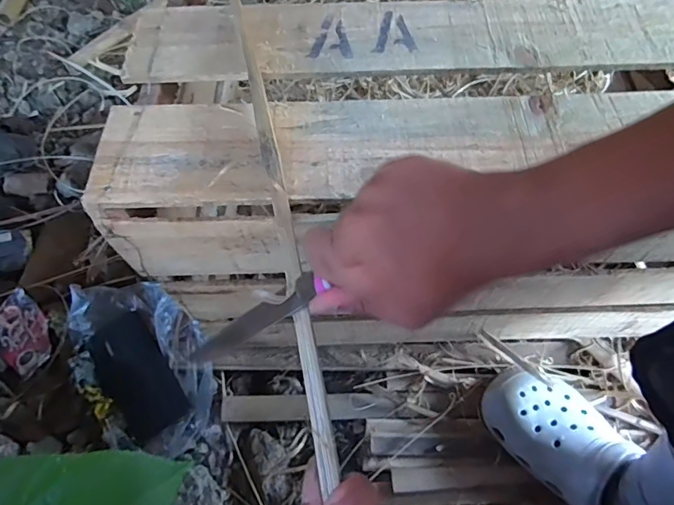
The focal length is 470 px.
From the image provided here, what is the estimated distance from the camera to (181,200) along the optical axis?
34.0cm

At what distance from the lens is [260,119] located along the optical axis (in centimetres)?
34.5

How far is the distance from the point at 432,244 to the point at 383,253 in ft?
0.087

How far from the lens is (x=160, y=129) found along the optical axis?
366 millimetres

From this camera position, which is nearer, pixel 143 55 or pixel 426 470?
pixel 143 55

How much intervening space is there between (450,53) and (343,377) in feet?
1.523

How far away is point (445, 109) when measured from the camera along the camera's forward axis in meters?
0.366

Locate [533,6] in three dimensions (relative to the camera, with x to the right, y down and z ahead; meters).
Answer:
(0.182, -0.229, 0.411)

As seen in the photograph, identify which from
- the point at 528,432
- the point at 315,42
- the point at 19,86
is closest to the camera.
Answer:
the point at 315,42

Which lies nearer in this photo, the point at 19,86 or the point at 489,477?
the point at 489,477

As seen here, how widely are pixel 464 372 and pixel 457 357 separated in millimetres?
27

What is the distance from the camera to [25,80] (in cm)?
88.5

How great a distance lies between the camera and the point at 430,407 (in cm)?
61.6

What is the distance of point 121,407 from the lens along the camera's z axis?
64.6 centimetres

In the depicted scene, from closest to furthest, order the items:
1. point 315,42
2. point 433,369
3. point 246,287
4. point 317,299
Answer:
point 317,299 → point 315,42 → point 246,287 → point 433,369

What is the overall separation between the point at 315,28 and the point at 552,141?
227mm

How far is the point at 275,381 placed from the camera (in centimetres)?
67.4

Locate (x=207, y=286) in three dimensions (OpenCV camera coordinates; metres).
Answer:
(-0.125, 0.031, 0.467)

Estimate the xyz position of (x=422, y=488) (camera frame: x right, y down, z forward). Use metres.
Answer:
(0.107, 0.287, 0.601)

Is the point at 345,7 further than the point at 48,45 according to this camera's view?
No

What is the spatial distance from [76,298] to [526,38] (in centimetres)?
63.2

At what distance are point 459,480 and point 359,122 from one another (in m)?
0.470

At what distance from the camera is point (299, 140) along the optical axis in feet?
1.177
